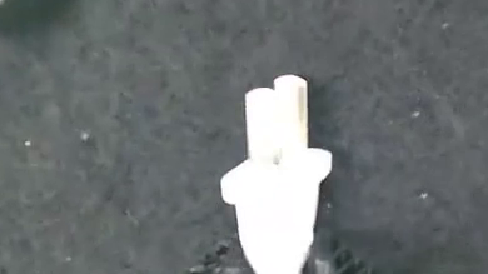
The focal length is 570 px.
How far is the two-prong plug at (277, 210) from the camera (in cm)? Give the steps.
Real size ≈ 1.8 cm
Edge pixels: (223, 198), (314, 219)
Apparent size = √((314 − 223)² + (219 − 198)²) = 93 px
Distance = focal length × real size / apparent size = 570 × 1.8 / 93 = 11.0 cm
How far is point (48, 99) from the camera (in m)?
0.11
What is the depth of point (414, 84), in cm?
11.0
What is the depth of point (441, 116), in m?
0.11
